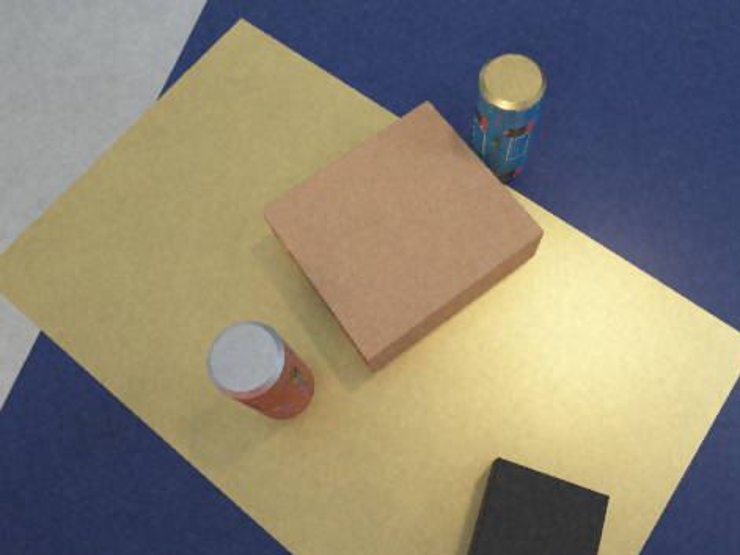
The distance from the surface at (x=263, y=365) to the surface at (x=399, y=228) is 7 inches.
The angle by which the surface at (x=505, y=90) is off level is 0°.
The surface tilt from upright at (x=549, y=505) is 90°.
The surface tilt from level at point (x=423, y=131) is 0°.
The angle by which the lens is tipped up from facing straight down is 19°.
